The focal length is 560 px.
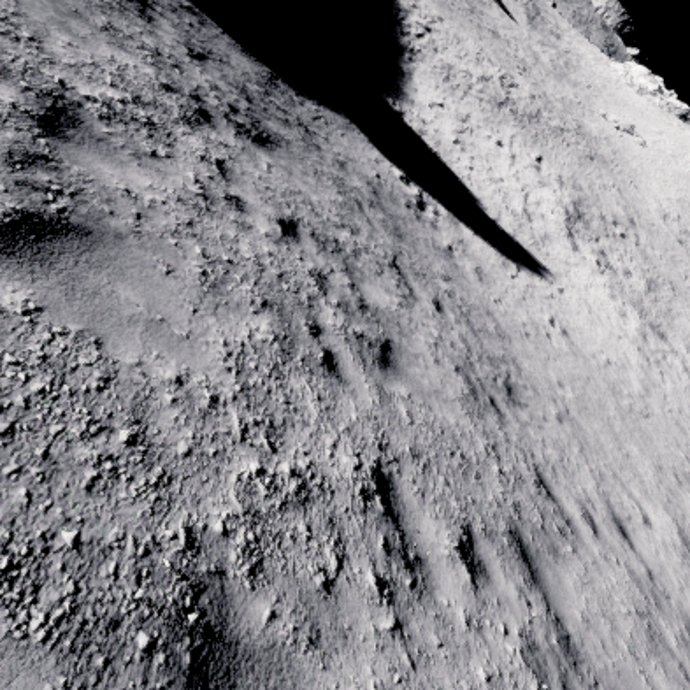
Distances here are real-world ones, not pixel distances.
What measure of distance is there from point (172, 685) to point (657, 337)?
2511cm

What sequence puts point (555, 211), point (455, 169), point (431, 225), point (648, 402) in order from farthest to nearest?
point (555, 211)
point (455, 169)
point (648, 402)
point (431, 225)

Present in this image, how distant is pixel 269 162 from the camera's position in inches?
322

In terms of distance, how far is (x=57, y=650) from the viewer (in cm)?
198

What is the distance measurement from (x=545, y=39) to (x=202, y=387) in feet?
227

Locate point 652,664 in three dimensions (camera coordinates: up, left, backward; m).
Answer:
(-3.38, -3.24, -6.19)

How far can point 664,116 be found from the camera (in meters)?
65.9

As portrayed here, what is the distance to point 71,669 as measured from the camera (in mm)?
1974

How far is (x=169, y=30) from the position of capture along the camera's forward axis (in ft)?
28.3

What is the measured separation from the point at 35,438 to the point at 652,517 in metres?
11.2

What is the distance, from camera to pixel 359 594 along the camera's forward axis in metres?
3.42

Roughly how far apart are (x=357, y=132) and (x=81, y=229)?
540 inches

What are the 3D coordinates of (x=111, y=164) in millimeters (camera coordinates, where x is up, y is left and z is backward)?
(1499, 1938, -4520)

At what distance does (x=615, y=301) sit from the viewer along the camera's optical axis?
23729 mm

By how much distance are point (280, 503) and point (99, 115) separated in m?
3.85

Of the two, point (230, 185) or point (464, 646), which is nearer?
point (464, 646)

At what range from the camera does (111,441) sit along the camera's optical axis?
273 cm

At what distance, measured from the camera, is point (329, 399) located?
4772mm

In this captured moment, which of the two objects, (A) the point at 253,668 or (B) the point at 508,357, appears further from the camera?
(B) the point at 508,357

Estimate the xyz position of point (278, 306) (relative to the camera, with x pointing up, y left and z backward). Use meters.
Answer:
(0.37, 0.64, -5.21)

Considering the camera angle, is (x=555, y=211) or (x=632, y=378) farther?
(x=555, y=211)

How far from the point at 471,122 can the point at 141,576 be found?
28.6m

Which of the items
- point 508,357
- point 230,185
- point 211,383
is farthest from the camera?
point 508,357
